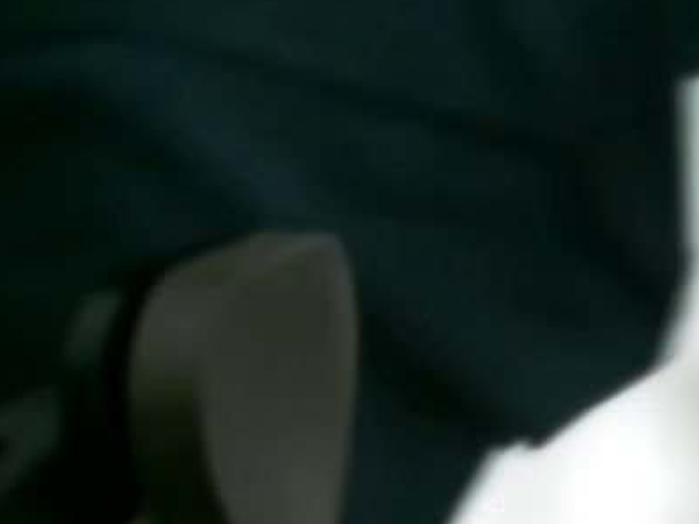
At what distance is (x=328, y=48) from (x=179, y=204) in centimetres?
4.9

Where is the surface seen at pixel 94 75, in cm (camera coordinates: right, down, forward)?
(-5.3, -4.1, 24.5)

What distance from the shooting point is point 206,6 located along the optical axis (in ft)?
0.790

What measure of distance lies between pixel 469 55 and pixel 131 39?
7.6 centimetres

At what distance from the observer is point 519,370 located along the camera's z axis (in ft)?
0.732

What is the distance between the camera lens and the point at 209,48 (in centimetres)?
24.0

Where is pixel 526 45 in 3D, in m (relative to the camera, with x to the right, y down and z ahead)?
(0.039, -0.048, 0.218)

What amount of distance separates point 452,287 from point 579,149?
0.043m

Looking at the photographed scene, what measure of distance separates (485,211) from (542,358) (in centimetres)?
3.6

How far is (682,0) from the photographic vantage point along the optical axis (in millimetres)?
202

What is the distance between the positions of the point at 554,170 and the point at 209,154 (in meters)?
0.078

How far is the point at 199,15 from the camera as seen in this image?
24.1 cm

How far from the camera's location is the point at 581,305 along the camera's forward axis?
8.69 inches

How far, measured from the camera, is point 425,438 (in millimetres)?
234

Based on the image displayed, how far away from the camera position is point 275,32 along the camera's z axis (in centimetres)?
23.7

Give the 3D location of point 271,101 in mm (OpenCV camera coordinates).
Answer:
(-15, -36, 237)

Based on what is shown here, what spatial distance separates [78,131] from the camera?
250 mm
